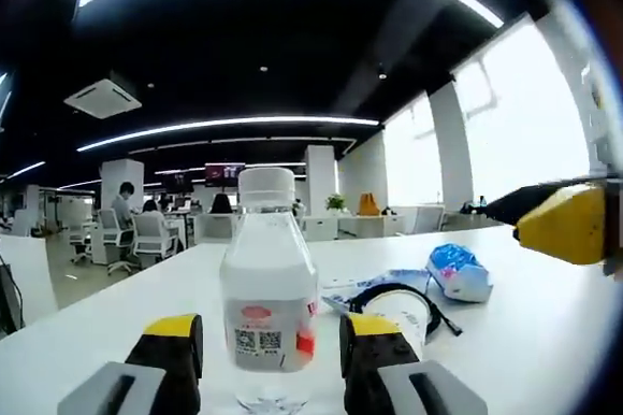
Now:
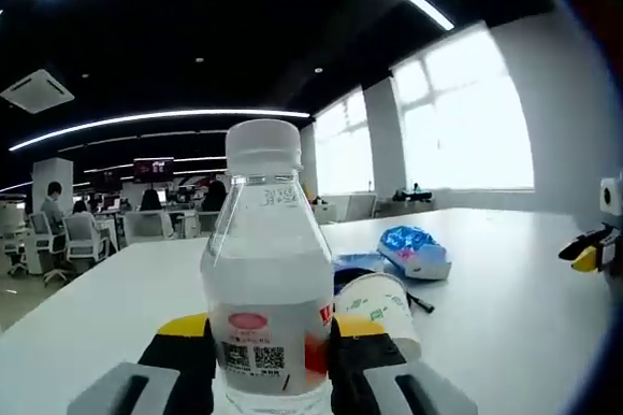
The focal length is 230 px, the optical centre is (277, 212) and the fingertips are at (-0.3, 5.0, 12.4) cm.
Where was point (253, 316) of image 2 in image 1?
[260, 309]
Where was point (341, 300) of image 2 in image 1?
[364, 312]
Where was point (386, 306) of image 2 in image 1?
[399, 322]
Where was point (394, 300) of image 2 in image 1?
[409, 318]
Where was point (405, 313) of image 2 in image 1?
[417, 332]
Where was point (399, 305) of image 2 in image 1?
[412, 324]
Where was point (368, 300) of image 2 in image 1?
[385, 315]
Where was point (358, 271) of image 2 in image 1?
[395, 286]
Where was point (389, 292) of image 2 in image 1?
[406, 310]
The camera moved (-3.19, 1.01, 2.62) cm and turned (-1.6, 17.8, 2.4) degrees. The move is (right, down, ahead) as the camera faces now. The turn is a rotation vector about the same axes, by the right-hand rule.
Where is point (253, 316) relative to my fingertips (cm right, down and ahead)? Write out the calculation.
In image 1: (260, 309)
Lens distortion: small
Corrected for the turn = (260, 309) rotated by (1.6, -17.8, -2.4) degrees = (189, 310)
Disparity in x = 189 - 253 = -64 px
Pixels from centre = 189 - 277 = -88 px
Depth = (focal length * move right - pixels from centre * move ahead) / disparity = (230 * (-3.19) - (-88) * 2.62) / (-64) = (-733.7 - (-230.56)) / (-64) = -503.14 / (-64) = 7.9 cm
Right of the camera ~ -0.9 cm
Down from the camera ~ 3.9 cm
Offset = (right, down, depth) - fingertips = (-0.9, 3.9, 7.9) - (-0.3, 5.0, 12.4) = (-0.6, -1.1, -4.5) cm
Is that point where the fingertips would close? maybe
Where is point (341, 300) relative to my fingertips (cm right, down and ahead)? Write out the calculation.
In image 1: (364, 312)
Lens distortion: too large to triangulate
Depth by eye ~ 19.2 cm
Right of the camera ~ 5.7 cm
Down from the camera ~ 8.0 cm
Offset = (right, down, depth) - fingertips = (5.7, 8.0, 19.2) - (-0.3, 5.0, 12.4) = (6.0, 3.0, 6.8) cm
Is that point where the fingertips would close? no
